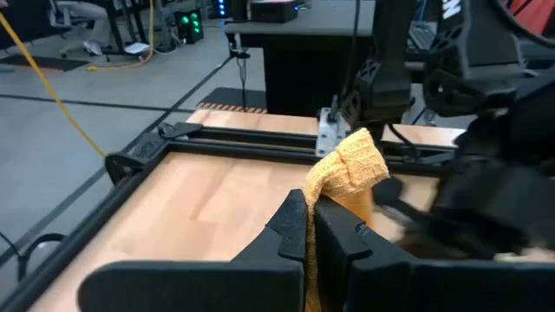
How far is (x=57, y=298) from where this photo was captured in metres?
0.308

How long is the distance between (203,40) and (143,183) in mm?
4808

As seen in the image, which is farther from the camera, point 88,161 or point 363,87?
point 88,161

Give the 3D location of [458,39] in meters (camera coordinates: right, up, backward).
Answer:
(0.157, 0.105, -0.245)

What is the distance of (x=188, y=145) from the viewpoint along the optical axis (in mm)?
528

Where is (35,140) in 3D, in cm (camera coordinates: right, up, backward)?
(-195.3, 14.4, -221.6)

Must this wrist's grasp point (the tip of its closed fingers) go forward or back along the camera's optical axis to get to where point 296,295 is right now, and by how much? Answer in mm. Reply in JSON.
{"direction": "back", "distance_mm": 72}

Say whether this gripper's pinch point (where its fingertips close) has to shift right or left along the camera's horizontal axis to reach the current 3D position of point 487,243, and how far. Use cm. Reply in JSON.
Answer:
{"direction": "right", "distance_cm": 13.7}

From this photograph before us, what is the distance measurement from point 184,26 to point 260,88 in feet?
7.557

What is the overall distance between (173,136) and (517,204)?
0.521m

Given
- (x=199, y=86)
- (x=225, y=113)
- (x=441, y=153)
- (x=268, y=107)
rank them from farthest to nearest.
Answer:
(x=199, y=86)
(x=268, y=107)
(x=225, y=113)
(x=441, y=153)

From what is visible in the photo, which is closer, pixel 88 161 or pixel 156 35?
pixel 88 161

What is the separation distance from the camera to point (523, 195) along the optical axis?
17.0 centimetres

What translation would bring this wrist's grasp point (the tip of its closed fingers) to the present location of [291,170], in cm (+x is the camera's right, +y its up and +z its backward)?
(1.1, -0.1, -37.7)

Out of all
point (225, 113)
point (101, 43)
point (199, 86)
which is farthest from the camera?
point (101, 43)

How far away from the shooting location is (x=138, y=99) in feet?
9.239

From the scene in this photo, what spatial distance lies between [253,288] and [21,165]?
2640 millimetres

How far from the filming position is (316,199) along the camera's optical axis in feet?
0.311

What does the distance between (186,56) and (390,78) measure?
4.068 meters

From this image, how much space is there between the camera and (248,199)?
0.431m

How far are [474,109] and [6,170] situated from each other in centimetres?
264.0

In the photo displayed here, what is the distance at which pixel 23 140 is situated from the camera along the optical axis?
87.26 inches

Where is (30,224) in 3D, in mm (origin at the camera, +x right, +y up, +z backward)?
(-1364, -357, -1521)

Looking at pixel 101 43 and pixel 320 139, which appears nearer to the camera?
pixel 320 139

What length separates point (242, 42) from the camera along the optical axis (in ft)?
2.749

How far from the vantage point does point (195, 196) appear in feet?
1.437

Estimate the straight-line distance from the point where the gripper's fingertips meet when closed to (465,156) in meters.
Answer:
0.189
